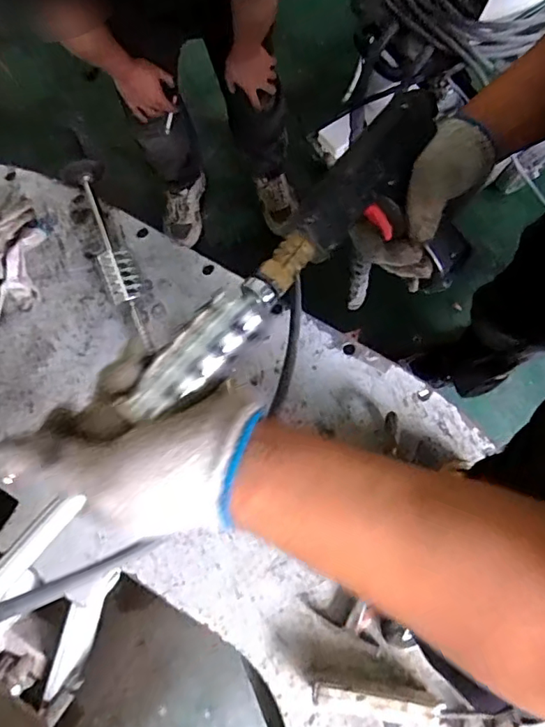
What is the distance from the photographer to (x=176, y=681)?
133.3 cm

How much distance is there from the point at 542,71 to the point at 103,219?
2.594ft

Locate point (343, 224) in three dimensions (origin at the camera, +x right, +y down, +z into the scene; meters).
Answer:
(0.055, -0.107, 0.391)

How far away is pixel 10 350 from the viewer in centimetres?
95.9

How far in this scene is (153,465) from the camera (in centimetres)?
30.1

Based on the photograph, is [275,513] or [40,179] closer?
[275,513]

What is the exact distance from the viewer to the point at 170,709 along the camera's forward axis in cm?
133.8

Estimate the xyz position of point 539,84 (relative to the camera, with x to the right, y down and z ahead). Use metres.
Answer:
(0.230, -0.240, 0.412)

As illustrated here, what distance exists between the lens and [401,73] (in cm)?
89.2

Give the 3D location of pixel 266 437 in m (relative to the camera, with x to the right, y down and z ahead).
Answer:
(-0.003, 0.041, 0.317)

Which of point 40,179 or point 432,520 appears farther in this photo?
point 40,179

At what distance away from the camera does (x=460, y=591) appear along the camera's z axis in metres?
0.28

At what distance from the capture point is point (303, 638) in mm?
845

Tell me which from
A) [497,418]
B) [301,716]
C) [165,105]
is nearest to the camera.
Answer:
[301,716]

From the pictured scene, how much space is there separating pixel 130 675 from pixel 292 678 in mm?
648

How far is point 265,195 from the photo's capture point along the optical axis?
55.80 inches

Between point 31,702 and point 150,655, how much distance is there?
32.3 centimetres

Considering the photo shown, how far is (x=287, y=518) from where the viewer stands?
30.3 cm

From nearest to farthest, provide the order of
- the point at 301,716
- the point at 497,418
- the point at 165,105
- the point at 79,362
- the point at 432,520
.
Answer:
the point at 432,520, the point at 301,716, the point at 79,362, the point at 165,105, the point at 497,418

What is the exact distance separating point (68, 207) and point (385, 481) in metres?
0.90

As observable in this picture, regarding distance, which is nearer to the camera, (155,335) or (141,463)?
(141,463)

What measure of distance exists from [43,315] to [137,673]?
86.9 cm

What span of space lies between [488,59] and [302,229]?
2.426 feet
